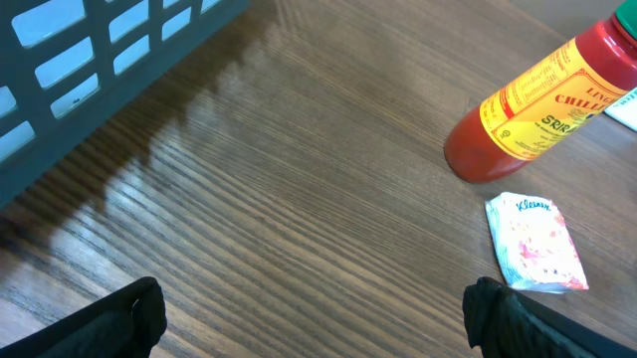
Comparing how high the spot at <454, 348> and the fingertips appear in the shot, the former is lower.
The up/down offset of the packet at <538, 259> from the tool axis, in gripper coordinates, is 8.3cm down.
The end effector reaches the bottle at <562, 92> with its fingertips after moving 15.3cm right, 3.3cm up and 13.4cm forward.
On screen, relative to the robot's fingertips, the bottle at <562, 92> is higher.
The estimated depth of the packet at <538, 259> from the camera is 23.4cm.
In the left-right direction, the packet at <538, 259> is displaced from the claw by 16.1cm right.
